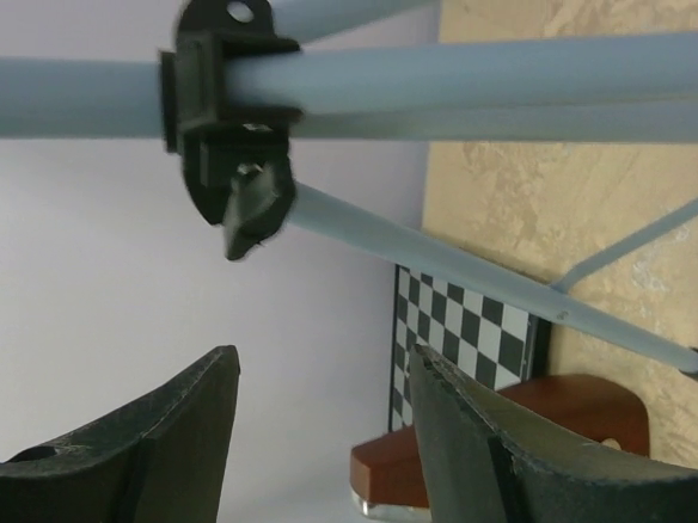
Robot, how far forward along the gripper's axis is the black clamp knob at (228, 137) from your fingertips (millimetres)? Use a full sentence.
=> The forward distance from the fingertips along the tool axis to the black clamp knob at (228, 137) is 22 millimetres.
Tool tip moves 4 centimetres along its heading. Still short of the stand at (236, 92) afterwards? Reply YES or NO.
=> NO
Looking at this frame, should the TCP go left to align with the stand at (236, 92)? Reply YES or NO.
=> YES
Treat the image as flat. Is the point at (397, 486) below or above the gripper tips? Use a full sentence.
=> In the image, the point at (397, 486) is below the gripper tips.
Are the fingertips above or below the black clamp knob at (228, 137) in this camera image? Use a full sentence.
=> In the camera image, the fingertips are below the black clamp knob at (228, 137).
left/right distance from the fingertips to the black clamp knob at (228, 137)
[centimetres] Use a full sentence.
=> The sideways correction needed to align the end effector with the black clamp knob at (228, 137) is 2.0 centimetres left.
